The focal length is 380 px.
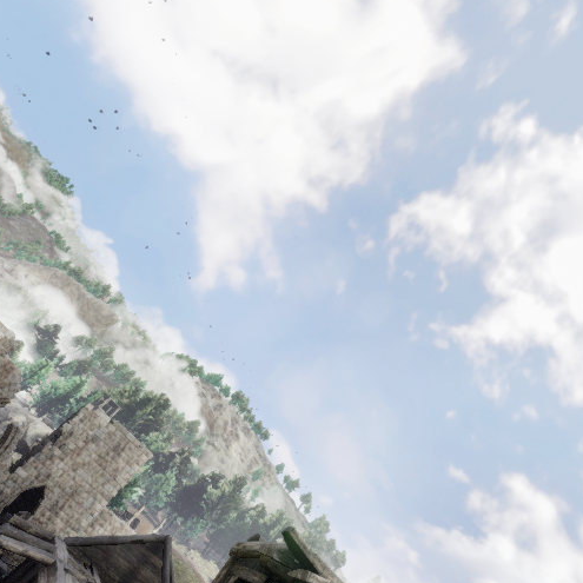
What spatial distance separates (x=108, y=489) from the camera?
27.9 metres

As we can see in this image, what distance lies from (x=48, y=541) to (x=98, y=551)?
2.59 metres

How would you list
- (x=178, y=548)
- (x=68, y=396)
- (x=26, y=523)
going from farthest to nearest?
(x=68, y=396) > (x=178, y=548) > (x=26, y=523)

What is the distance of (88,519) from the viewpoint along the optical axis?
26717 millimetres

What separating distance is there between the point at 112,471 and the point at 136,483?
72.5 feet

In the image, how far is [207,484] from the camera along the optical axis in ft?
212

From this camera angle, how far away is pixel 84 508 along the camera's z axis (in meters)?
26.8

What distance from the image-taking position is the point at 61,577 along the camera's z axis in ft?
48.6

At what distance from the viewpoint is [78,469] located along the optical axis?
27311 millimetres

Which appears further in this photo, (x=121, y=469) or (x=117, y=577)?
(x=121, y=469)

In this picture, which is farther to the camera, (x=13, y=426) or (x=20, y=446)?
(x=20, y=446)

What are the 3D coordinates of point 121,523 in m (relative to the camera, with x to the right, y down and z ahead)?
(-12.88, 17.97, 28.58)

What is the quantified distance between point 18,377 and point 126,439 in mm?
8481

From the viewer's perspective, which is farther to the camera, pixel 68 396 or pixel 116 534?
pixel 68 396

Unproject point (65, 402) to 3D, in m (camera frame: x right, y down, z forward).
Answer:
(-45.60, 23.21, 79.16)

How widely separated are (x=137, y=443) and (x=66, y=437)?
6.99 m

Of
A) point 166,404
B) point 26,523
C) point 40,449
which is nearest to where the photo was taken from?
point 26,523

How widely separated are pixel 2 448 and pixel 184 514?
4482cm

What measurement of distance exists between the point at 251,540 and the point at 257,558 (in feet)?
3.32

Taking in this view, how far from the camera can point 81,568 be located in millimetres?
18201

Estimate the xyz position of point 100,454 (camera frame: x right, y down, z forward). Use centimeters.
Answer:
(-1403, 1228, 2830)

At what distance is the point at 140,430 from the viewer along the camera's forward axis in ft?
231

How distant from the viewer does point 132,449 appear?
29.5 meters
